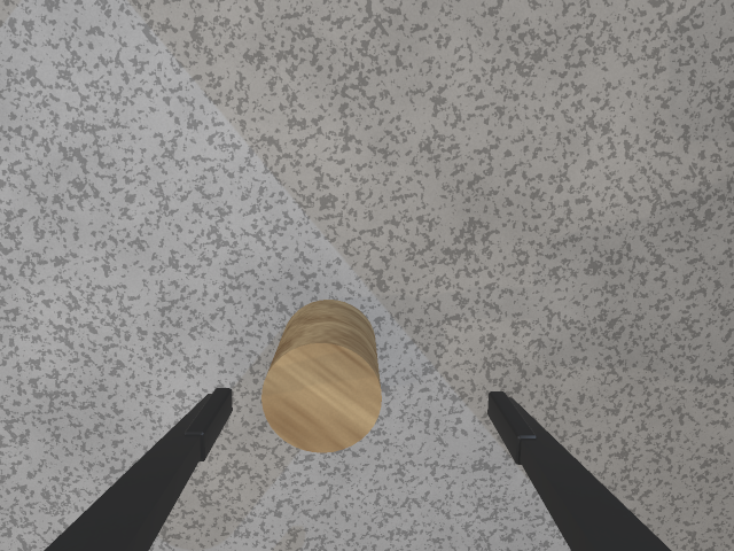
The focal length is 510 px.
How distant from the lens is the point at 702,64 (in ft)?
0.652

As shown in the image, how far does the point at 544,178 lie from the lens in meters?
0.208

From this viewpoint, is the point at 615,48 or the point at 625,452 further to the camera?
the point at 625,452

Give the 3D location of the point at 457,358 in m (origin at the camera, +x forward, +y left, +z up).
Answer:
(0.226, -0.040, -0.037)

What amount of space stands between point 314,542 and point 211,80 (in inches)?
8.44

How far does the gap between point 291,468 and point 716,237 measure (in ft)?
0.701

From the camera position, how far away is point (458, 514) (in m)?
0.245

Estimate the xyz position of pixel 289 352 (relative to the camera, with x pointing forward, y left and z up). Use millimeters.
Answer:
(169, 26, -26)

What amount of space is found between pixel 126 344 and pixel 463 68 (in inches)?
7.17

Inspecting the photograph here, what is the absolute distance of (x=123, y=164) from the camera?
20.2 centimetres

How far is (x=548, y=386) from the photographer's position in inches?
9.05

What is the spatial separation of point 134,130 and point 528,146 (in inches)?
6.18

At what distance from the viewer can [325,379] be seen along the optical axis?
0.561ft

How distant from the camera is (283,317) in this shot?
0.219 m

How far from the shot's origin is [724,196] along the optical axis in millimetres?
211

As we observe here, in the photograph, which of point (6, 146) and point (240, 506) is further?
point (240, 506)
